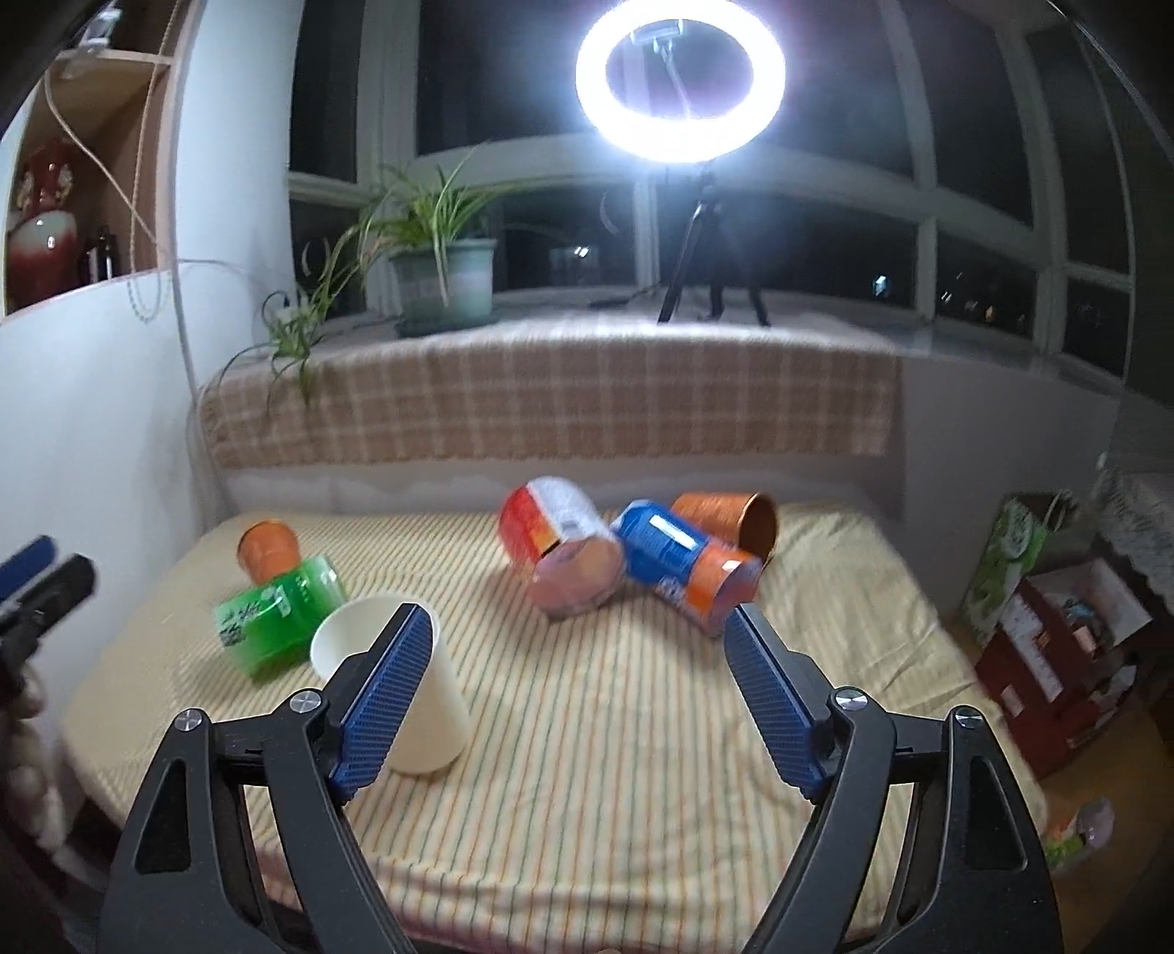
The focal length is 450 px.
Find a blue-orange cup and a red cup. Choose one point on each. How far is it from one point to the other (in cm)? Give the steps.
Blue-orange cup: at (683, 566), depth ~ 31.7 cm
Red cup: at (562, 555), depth ~ 31.7 cm
Gap in the image plane ~ 8.7 cm
Depth gap = 31.7 - 31.7 = 0.0 cm
Straight-line distance = sqrt(gap in the image plane**2 + depth gap**2) = sqrt(8.7**2 + 0.0**2) = 8.7 cm
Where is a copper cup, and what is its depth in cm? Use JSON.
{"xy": [734, 518], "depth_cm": 34.4}
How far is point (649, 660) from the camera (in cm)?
30.2
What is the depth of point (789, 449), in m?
0.461
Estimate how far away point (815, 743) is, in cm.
6.4
